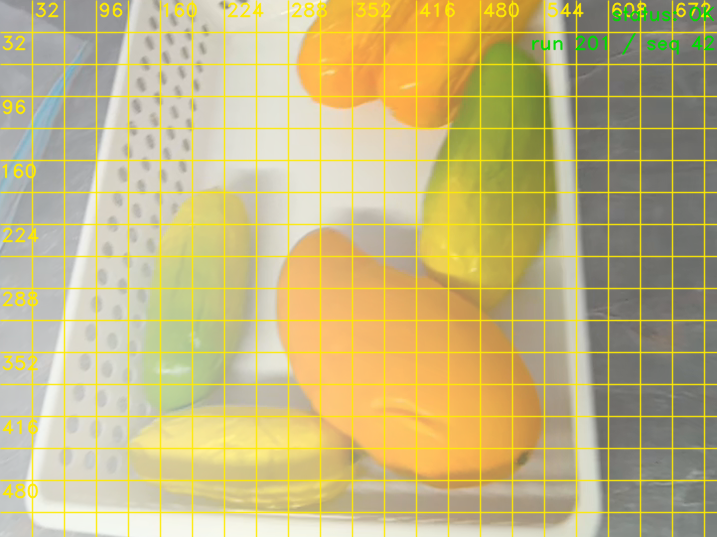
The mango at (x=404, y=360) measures 7 centimeters across.
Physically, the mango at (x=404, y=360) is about 14 centimeters in length.
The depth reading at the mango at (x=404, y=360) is 27 centimeters.
